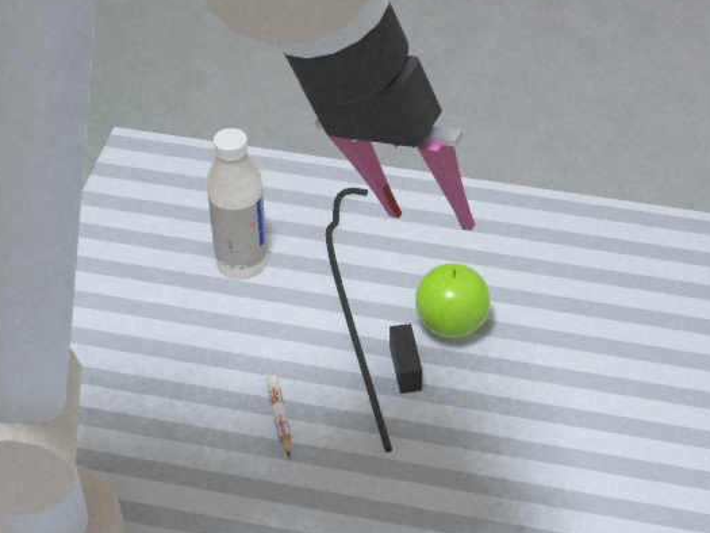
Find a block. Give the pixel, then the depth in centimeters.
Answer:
(406, 359), 132.3 centimeters

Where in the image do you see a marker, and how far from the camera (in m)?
(279, 413), 1.306 m

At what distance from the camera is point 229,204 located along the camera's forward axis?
135.9 cm

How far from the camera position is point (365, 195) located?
1.508 meters

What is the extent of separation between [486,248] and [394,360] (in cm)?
18.0

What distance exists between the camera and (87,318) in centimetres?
140.0

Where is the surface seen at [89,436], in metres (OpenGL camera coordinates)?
(-0.235, -0.150, -1.305)

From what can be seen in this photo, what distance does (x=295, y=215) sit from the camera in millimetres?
1493

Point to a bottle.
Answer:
(237, 207)

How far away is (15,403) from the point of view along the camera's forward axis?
1.034 metres

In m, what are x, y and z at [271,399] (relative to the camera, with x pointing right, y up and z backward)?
(-0.075, -0.120, -1.320)

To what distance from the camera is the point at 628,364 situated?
4.445ft

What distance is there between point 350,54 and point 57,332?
0.999 feet

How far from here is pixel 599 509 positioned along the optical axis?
4.088 feet

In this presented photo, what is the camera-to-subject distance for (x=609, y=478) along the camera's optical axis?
4.160 feet
